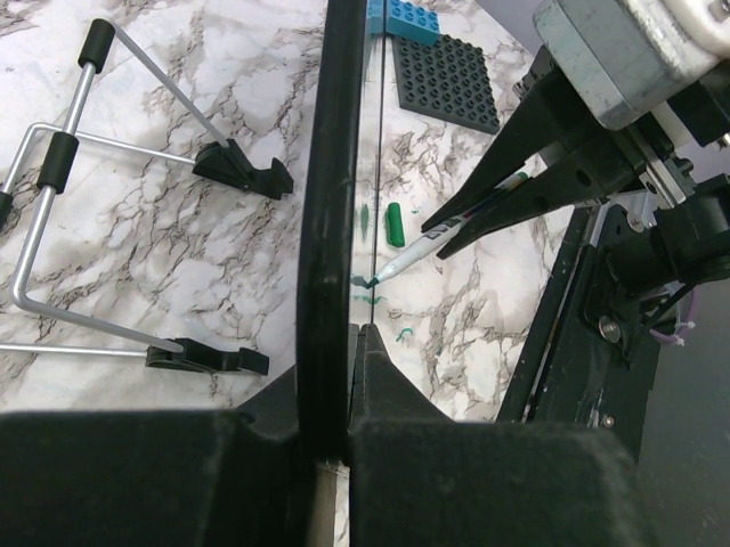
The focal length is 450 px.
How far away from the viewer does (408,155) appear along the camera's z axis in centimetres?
44.8

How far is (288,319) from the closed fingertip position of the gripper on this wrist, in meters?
0.190

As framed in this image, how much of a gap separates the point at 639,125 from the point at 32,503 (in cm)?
19.6

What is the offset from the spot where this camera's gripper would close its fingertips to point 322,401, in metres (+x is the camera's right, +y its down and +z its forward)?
(-0.001, 0.001, -0.076)

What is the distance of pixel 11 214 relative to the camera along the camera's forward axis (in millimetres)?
278

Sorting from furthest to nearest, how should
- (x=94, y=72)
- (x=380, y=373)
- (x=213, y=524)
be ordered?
(x=94, y=72) → (x=380, y=373) → (x=213, y=524)

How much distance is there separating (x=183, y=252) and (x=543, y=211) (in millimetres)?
240

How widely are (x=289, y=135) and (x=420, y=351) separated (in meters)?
0.220

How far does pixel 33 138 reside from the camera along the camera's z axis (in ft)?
0.983

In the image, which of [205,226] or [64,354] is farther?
[205,226]

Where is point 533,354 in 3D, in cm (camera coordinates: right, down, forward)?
(15.7, 7.3, 42.4)

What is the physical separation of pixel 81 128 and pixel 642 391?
564 millimetres

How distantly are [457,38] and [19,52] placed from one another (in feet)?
1.452

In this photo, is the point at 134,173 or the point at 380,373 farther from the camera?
the point at 134,173

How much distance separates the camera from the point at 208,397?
0.948ft

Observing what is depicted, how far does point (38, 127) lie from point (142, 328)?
157 millimetres

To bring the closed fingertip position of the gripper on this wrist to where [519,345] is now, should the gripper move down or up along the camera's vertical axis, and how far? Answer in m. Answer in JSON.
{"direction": "down", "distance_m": 0.044}

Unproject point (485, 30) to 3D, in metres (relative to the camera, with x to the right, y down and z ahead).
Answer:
(0.159, -0.337, 0.599)

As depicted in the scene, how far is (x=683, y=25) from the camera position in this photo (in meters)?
0.102

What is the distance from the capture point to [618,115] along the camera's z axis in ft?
0.397

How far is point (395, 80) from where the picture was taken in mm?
481

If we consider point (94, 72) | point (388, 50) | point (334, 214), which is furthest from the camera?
point (388, 50)

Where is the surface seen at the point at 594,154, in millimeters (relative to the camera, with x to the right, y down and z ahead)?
(85, -47, 166)

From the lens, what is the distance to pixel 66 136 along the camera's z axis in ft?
0.643

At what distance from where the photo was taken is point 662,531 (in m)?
0.408

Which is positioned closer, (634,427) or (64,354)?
(64,354)

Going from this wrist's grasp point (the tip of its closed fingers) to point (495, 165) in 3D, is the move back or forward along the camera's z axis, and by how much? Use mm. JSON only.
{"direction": "forward", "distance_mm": 61}
